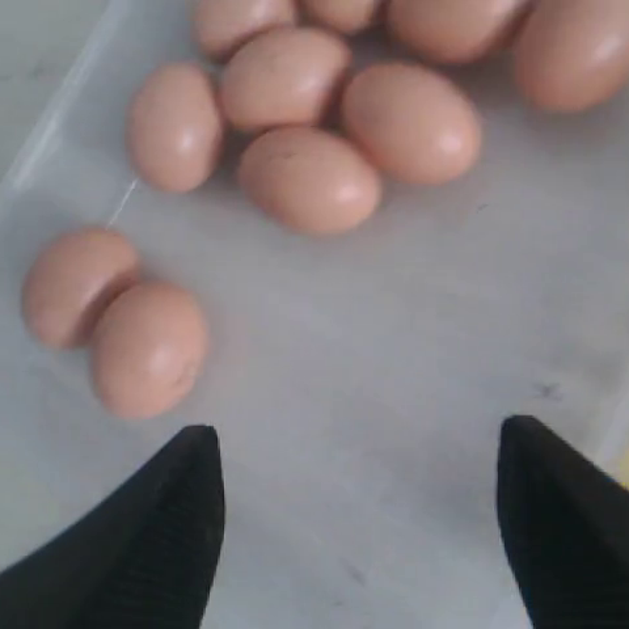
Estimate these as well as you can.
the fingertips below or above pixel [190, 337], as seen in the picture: below
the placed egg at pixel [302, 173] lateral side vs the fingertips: left
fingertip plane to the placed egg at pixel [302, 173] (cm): 14.4
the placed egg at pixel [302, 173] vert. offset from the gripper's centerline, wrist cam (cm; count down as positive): -2.9
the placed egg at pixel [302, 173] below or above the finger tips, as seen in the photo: above
